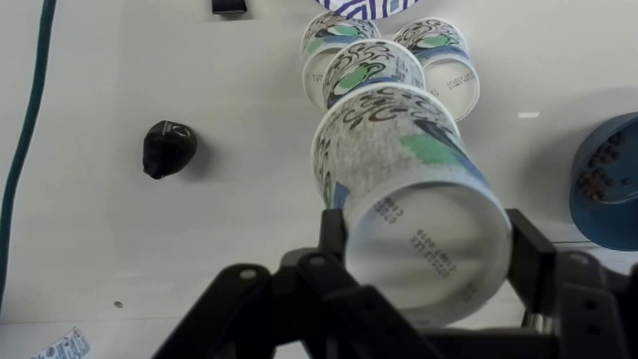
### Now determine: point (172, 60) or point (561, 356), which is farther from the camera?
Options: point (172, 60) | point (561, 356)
point (172, 60)

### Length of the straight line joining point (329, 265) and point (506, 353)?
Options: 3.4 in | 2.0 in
2.0 in

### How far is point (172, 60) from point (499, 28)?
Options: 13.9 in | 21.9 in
13.9 in

